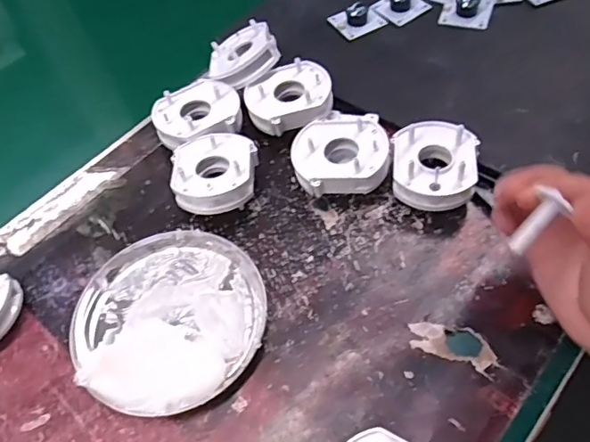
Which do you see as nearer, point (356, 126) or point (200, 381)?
point (200, 381)

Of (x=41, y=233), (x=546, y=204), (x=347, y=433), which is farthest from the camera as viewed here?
(x=41, y=233)

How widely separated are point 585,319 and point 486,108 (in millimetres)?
202

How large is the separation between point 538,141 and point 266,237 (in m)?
0.22

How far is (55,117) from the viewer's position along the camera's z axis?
101.5 centimetres

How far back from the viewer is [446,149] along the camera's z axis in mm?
387

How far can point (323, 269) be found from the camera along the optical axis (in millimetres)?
374

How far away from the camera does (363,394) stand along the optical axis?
32.0cm

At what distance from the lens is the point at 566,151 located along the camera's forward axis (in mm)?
399

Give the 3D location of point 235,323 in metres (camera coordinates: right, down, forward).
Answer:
(-0.040, 0.068, 0.354)

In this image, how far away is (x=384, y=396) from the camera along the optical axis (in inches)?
12.53

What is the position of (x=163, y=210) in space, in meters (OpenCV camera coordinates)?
(-0.104, -0.008, 0.418)

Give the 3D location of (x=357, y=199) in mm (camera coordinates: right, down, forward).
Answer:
(48, -17, 404)

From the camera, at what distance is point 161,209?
1.374 ft

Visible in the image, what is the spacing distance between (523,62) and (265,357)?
13.25 inches

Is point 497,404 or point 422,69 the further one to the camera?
point 422,69

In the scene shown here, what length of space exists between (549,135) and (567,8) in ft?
0.60

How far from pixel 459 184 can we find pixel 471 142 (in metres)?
0.04

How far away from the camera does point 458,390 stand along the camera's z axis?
0.32 m

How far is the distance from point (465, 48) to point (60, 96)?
80.9 centimetres

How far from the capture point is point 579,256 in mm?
282

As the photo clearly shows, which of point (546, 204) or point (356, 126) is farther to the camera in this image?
point (356, 126)

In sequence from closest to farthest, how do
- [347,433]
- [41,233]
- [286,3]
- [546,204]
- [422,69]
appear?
[546,204] < [347,433] < [41,233] < [422,69] < [286,3]
